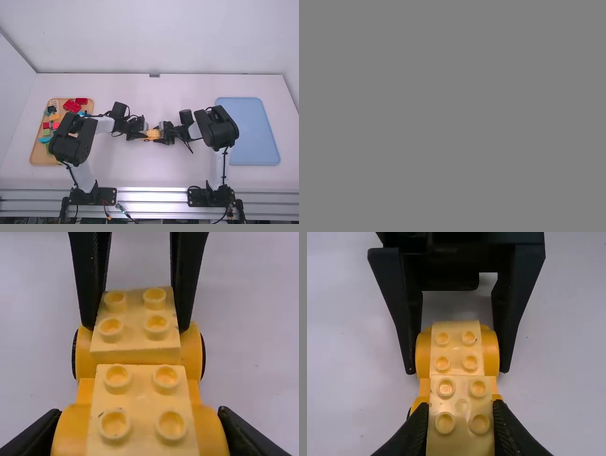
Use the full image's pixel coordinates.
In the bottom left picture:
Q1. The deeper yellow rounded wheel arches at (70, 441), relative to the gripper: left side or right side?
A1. left

